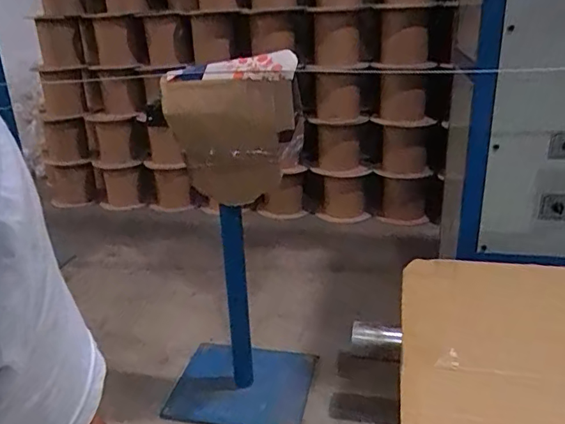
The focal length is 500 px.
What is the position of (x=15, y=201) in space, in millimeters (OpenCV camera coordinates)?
(-131, -5, 246)

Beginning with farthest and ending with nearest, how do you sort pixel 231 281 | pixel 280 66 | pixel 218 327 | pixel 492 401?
pixel 218 327 > pixel 231 281 > pixel 280 66 > pixel 492 401

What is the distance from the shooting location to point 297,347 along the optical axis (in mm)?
2028

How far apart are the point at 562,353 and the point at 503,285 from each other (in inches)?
7.98

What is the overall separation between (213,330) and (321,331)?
482 millimetres

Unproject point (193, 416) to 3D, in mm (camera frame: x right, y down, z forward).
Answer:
(-288, 660, 1623)

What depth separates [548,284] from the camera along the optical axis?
87.8 centimetres

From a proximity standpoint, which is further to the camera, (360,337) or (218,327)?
(218,327)

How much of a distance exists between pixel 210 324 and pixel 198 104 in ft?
4.000

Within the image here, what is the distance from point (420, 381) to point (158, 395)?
1.277 meters

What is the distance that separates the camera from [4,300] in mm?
240

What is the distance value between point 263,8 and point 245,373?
1683mm

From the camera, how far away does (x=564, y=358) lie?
69.2cm

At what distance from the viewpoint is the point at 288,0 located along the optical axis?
7.600ft

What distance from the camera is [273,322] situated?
2.172 m

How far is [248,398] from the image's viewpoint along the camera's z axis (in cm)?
165.7

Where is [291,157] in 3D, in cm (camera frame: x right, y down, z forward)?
(2.4, -15.2, 139.4)

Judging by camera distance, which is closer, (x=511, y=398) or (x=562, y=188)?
(x=511, y=398)

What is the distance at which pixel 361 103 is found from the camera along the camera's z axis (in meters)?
2.794

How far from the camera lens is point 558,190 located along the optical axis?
1.553 m

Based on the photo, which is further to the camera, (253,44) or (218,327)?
(253,44)

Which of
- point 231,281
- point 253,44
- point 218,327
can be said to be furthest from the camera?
point 253,44

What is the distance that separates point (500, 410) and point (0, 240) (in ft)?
1.940
